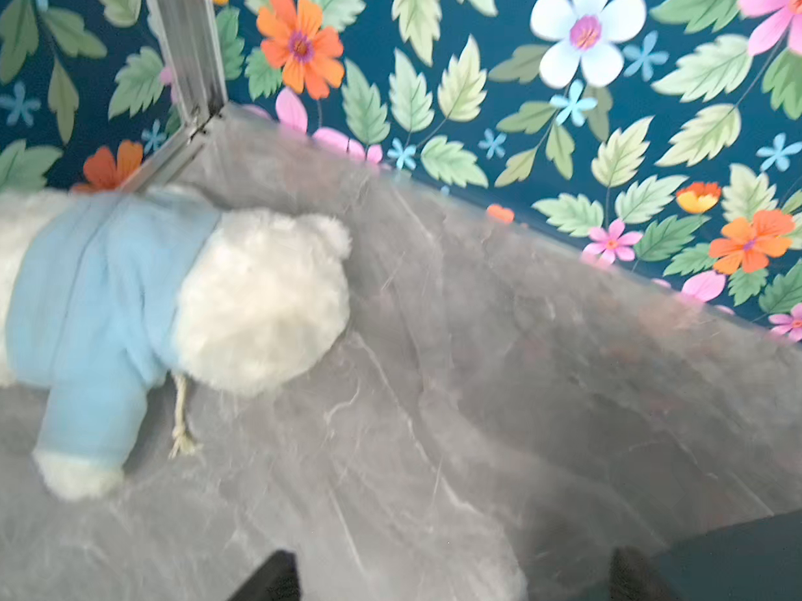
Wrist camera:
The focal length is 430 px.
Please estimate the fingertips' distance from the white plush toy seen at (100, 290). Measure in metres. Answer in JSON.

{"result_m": 0.244}

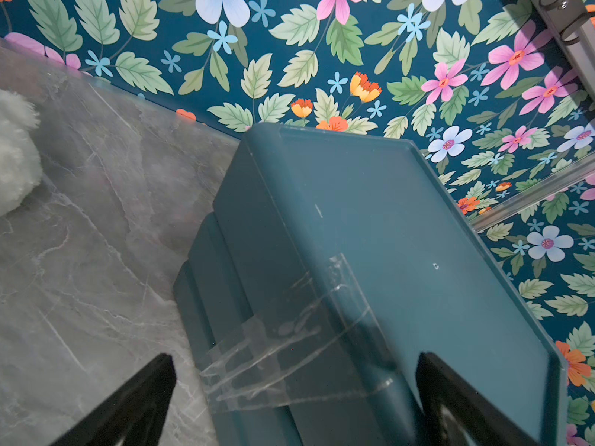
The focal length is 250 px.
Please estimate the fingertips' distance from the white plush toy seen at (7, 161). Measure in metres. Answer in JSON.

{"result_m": 0.248}

